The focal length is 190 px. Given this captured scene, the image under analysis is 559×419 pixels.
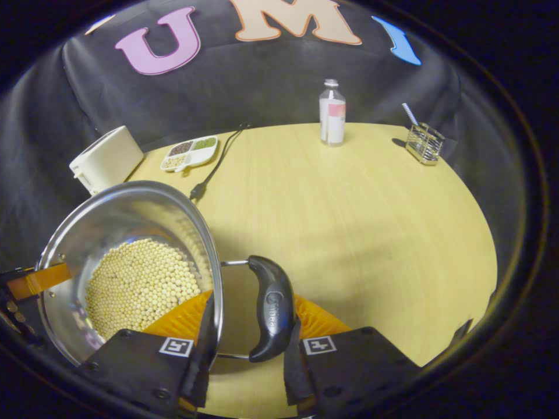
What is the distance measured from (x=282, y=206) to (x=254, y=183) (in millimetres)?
88

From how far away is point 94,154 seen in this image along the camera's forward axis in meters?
0.268

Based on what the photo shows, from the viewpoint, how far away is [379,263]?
9.34 inches

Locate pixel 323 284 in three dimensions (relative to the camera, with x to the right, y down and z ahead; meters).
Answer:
(0.062, 0.110, 0.225)

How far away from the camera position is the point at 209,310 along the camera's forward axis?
0.097 meters

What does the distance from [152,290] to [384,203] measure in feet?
1.267

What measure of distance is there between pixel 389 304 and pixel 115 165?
2.246 ft

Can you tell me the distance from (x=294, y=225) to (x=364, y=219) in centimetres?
11.9

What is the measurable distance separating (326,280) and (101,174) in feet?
1.820

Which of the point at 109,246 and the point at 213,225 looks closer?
the point at 109,246

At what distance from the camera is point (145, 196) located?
0.539ft

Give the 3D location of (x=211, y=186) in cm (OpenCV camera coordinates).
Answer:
(-14.1, -5.5, 36.6)

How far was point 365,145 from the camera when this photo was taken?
0.445 metres

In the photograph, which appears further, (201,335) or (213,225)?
(213,225)

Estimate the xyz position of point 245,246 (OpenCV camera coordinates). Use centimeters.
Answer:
(-5.0, 6.3, 27.0)

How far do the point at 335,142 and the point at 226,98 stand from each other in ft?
1.169

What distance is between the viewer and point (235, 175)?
0.387 meters

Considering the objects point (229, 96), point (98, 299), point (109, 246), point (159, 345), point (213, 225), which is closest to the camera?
point (159, 345)

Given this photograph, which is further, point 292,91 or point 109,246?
point 292,91

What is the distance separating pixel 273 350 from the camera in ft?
0.256

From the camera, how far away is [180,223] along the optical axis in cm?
16.7

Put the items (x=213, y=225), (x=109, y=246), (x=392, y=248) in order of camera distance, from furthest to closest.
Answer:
(x=213, y=225), (x=392, y=248), (x=109, y=246)

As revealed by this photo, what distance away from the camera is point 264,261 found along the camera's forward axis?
0.126 meters
